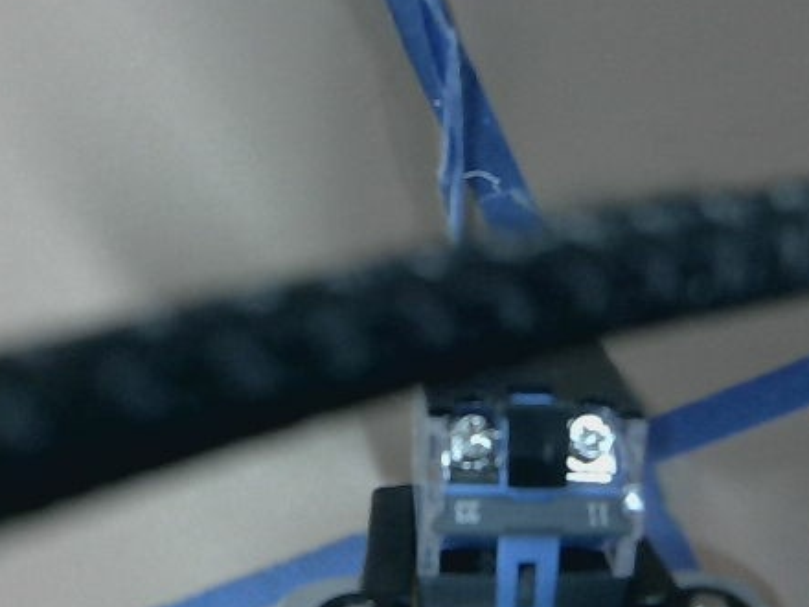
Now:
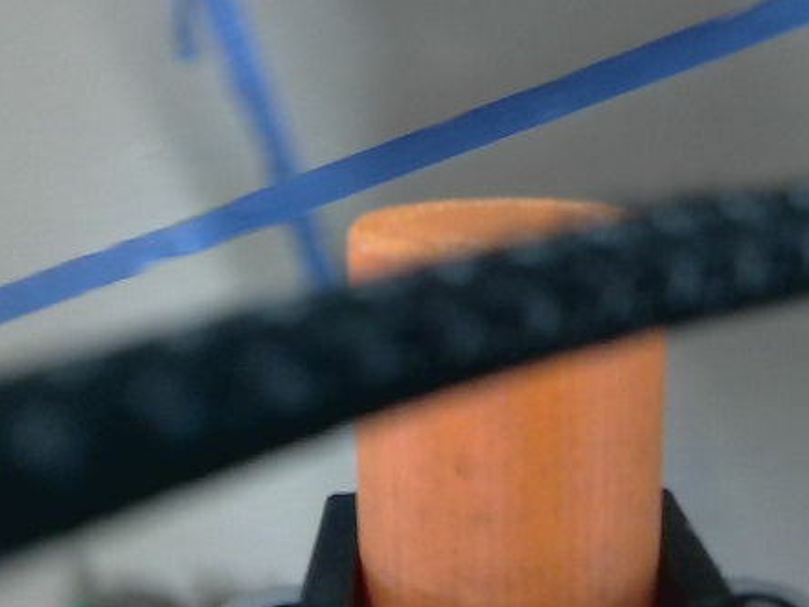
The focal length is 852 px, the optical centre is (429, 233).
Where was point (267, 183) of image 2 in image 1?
hidden
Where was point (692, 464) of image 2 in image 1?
out of view
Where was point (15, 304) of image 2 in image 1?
[266, 592]
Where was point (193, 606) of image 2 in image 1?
out of view
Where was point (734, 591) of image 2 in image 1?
on the gripper
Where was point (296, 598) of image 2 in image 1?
on the gripper
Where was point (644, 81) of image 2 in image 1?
out of view
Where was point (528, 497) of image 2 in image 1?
out of view
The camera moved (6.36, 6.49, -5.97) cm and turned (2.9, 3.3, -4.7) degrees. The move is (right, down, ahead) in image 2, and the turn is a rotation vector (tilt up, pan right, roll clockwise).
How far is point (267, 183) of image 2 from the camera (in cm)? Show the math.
Match in image 1: hidden, so can't triangulate
Depth by eye ≈ 23.2 cm
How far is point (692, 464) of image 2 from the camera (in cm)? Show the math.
Match in image 1: out of view, so can't triangulate
Depth by eye ≈ 24.4 cm
